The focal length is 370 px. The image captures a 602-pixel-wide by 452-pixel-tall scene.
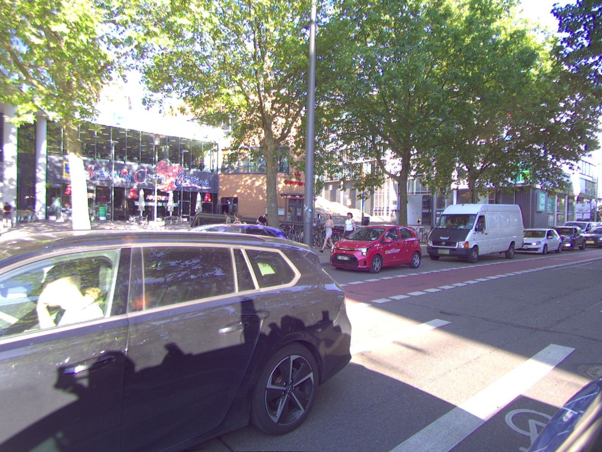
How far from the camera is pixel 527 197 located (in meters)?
54.8

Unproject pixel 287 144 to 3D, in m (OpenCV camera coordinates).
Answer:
(-0.69, -3.90, 18.51)

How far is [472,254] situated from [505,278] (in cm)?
516

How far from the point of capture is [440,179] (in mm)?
35273

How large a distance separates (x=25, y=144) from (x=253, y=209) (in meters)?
24.6

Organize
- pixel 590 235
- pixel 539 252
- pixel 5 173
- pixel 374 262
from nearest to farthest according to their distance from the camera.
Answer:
pixel 374 262 → pixel 539 252 → pixel 5 173 → pixel 590 235

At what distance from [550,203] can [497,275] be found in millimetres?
59457

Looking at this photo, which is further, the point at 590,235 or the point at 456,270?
the point at 590,235

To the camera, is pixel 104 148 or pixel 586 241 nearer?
pixel 586 241

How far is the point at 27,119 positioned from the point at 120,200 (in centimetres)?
2990

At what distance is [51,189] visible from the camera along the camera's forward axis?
111ft

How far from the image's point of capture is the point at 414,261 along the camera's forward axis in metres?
13.3

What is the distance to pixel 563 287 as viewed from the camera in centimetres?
941

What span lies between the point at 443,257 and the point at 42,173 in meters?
34.1

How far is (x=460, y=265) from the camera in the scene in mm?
14047

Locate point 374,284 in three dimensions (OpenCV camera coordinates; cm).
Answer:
(181, 139, 945)

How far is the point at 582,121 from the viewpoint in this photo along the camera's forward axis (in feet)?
88.4

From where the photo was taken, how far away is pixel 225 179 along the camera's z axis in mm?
45523

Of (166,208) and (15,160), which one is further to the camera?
(166,208)

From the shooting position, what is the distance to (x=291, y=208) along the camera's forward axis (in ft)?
166

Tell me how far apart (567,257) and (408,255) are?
1067cm

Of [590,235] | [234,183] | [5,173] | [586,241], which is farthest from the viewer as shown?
[234,183]

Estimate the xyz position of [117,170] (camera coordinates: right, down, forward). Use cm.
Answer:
(-1925, -559, 3785)
